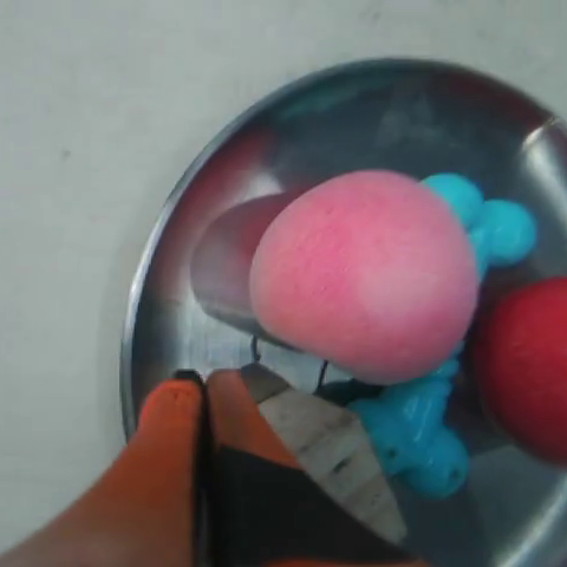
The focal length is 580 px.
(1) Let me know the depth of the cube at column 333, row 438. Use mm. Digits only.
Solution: 195
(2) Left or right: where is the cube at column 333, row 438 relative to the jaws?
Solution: right
